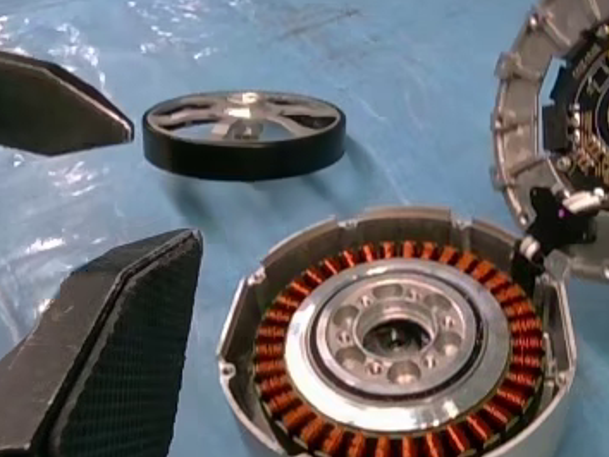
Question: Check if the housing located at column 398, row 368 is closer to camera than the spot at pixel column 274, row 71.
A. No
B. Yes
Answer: B. Yes

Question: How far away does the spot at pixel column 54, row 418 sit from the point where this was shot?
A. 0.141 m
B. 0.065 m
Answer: B. 0.065 m

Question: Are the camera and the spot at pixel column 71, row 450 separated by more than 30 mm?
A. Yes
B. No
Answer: A. Yes

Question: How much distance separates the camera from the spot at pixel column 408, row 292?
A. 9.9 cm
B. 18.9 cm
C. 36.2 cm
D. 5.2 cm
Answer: B. 18.9 cm

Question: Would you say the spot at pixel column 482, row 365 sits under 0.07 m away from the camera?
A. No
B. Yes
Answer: A. No

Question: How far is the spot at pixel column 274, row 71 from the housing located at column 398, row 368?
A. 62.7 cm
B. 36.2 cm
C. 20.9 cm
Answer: C. 20.9 cm

